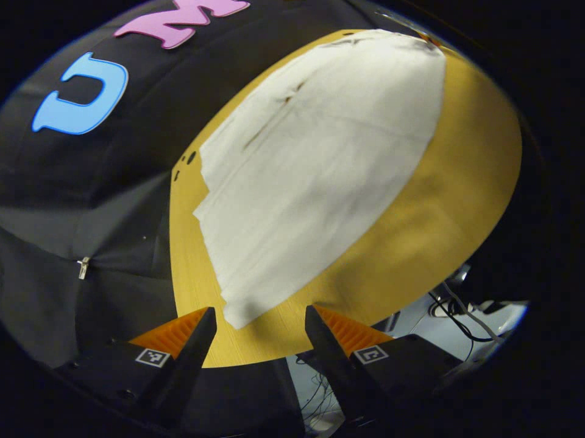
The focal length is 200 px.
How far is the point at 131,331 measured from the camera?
0.418 meters

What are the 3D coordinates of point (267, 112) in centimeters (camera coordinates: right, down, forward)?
(-4.0, -24.7, 34.3)

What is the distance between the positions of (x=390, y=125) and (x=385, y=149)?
0.140 ft

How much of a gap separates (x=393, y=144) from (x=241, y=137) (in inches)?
12.22

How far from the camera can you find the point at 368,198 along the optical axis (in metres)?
0.170

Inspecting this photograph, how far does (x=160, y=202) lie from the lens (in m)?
0.674

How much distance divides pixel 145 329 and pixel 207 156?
2.454 ft

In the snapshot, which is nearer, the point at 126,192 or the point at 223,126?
the point at 223,126

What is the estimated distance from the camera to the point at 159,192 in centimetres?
65.7

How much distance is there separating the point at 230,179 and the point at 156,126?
0.437 m

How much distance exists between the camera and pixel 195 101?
46.6 centimetres

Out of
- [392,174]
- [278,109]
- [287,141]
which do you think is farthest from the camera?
[278,109]

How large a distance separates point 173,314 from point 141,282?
202mm

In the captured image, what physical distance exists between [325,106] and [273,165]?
0.136 metres

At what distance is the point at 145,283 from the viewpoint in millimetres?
565

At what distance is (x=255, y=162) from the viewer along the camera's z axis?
0.296 meters

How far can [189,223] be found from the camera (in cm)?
36.4

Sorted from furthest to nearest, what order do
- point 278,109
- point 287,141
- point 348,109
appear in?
point 278,109
point 287,141
point 348,109

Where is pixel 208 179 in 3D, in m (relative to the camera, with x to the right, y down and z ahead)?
(-0.181, -0.101, 0.388)

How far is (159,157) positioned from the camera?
0.565 meters

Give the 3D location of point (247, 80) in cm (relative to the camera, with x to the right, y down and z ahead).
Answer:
(-12.5, -54.9, 50.3)

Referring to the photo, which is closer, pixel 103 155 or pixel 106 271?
pixel 103 155

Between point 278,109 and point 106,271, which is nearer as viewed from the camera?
point 278,109
